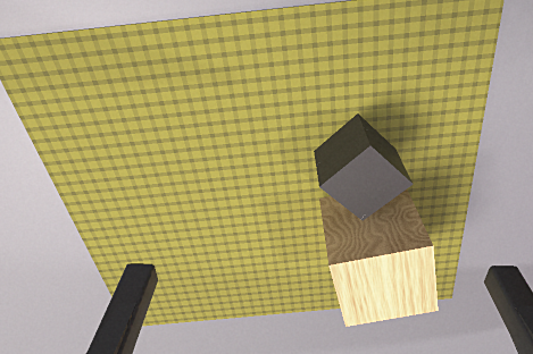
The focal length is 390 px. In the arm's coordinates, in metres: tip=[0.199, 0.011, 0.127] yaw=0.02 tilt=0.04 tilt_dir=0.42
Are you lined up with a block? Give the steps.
Block: pixel (360, 168)
Spot straight below the gripper: (300, 99)
Error right in the image: about 0.032 m
Error up in the image: about -0.025 m
Image right, in the arm's axes = (cos(yaw), sin(yaw)) = (cos(0.02), sin(0.02)) = (1.000, 0.020)
Image up, in the arm's axes = (-sin(yaw), cos(yaw)) = (-0.020, 1.000)
Move = error right * image right + error up * image up = 0.032 * (1.000, 0.020) + (-0.025) * (-0.020, 1.000) = (0.033, -0.024) m
Goal = tip + move = (0.199, 0.011) + (0.033, -0.024) = (0.232, -0.013) m
Distance to move = sqrt(0.033^2 + (-0.024)^2) = 0.041 m
Lined up (within 0.02 m)? 0.041 >= 0.02, so no
